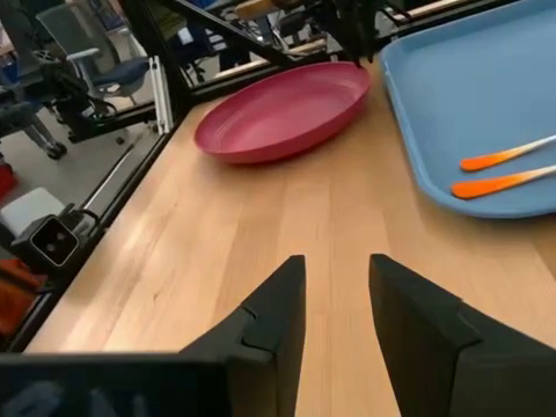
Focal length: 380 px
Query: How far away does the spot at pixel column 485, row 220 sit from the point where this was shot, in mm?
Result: around 267 millimeters
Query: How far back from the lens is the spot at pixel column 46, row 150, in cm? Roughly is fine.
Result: around 369 centimeters
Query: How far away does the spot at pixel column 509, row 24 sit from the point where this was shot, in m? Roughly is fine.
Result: around 0.53 meters
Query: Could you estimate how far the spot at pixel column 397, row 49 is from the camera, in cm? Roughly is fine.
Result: around 58 centimeters
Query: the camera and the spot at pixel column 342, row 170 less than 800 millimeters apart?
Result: yes
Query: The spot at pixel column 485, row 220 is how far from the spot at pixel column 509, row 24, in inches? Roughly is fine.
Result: around 17 inches
